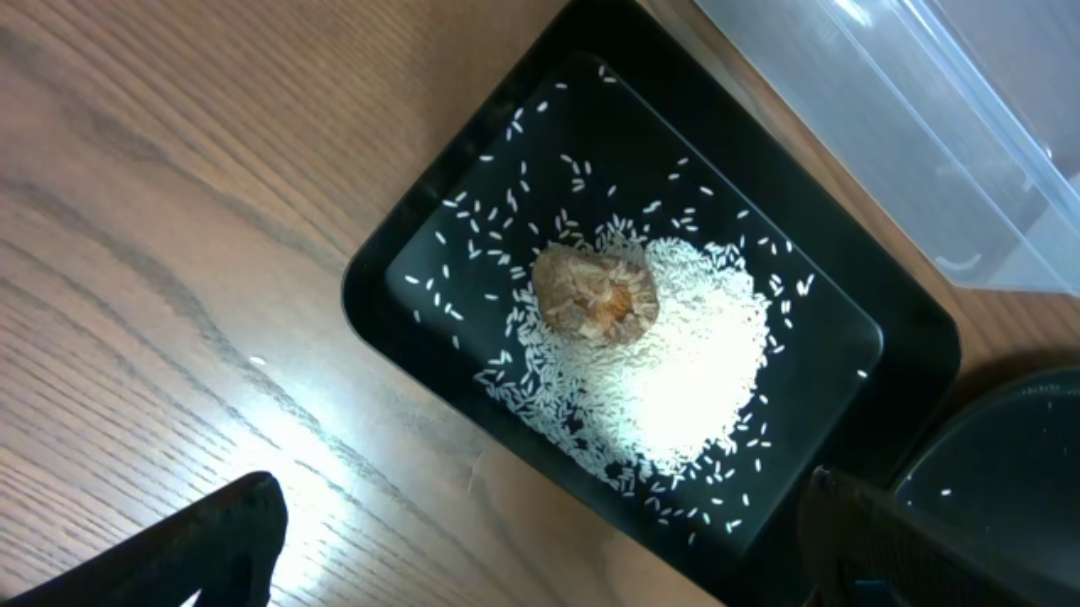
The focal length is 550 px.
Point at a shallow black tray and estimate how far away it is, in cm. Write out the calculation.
Pixel: (631, 123)
Edge pixels: (456, 139), (893, 473)
Span in pixels = √((893 - 456)² + (473 - 139)²) = 550 px
Actual span ≈ 28.2 cm
Depth = focal length × actual span / span in pixels = 550 × 28.2 / 550 = 28.2 cm
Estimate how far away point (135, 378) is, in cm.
23.8
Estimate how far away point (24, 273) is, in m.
0.228
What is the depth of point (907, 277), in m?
0.281
